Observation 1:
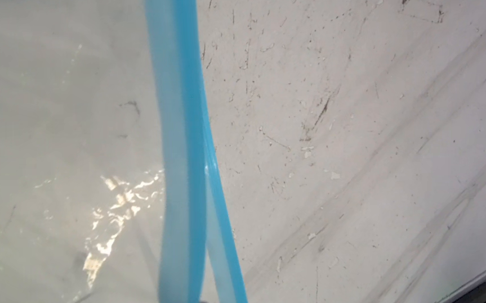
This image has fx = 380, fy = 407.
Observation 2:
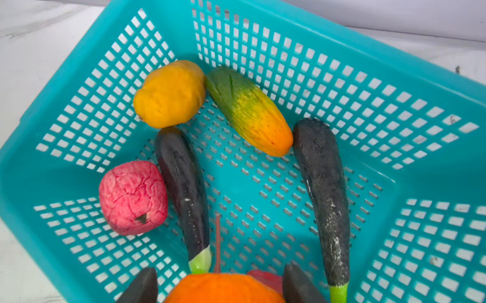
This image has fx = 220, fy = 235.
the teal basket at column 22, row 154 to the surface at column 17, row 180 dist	23 mm
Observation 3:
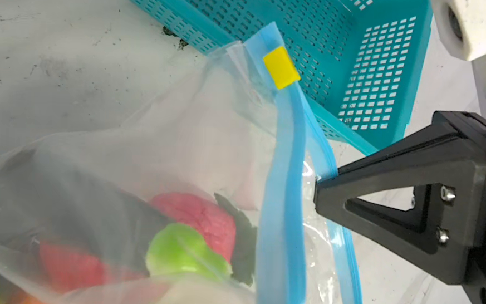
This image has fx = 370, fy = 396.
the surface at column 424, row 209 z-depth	200 mm
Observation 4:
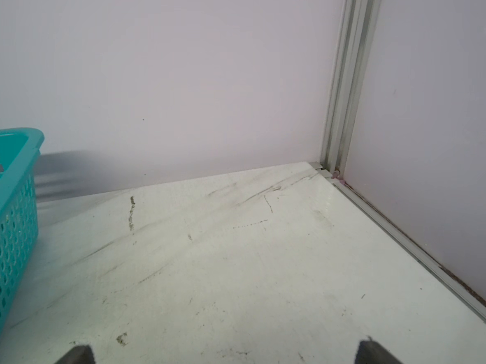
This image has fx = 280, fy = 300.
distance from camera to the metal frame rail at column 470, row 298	257 mm
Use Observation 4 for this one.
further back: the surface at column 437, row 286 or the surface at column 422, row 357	the surface at column 437, row 286
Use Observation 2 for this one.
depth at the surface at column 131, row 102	243 mm
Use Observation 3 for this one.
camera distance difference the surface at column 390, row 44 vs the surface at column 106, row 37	94 mm
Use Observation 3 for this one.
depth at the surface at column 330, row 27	511 mm
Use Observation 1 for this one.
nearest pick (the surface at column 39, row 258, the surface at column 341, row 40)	the surface at column 39, row 258
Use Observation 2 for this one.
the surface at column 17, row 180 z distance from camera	170 mm
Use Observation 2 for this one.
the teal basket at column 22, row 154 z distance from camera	171 mm
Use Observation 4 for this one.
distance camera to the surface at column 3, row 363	183 mm
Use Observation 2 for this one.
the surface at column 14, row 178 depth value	168 mm
